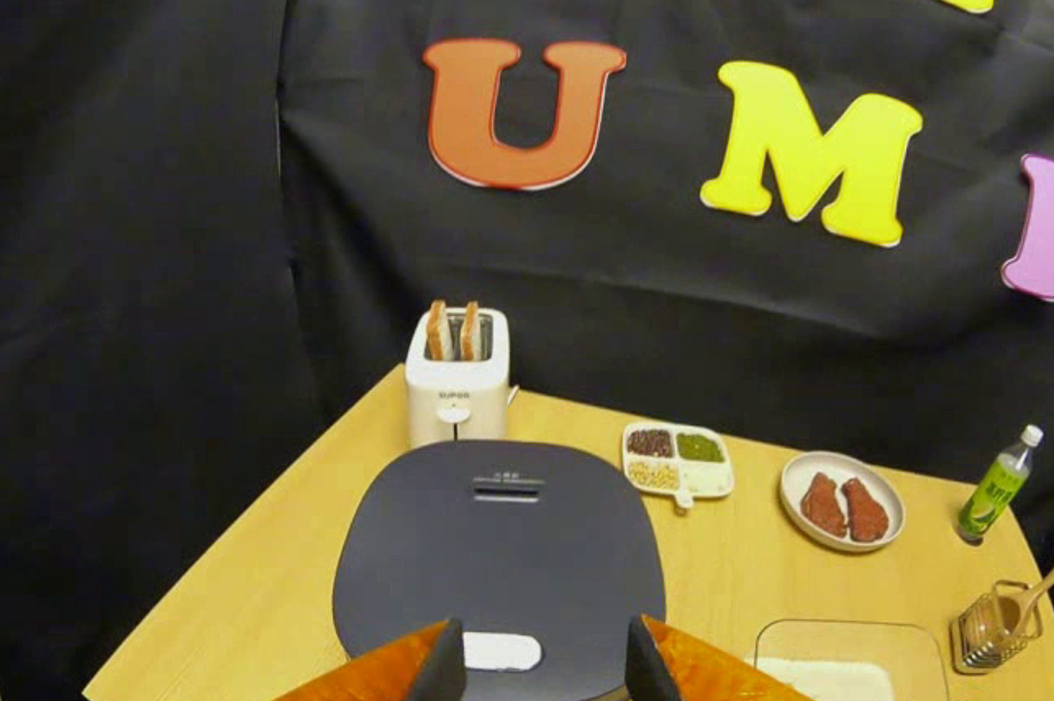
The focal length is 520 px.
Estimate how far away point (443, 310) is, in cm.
65.9
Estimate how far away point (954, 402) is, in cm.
77.0
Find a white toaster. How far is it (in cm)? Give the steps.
Position in the image: (453, 387)
Edge pixels: (405, 379), (508, 374)
Size in pixels = sqrt((508 - 405)^2 + (379 - 374)^2) = 103 px
True size ≈ 11.7 cm
Distance from the camera = focal length * true size / size in pixels = 520 * 11.7 / 103 = 59.1 cm
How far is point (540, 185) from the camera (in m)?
0.738
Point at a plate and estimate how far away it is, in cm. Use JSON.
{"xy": [817, 461], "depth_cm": 70.4}
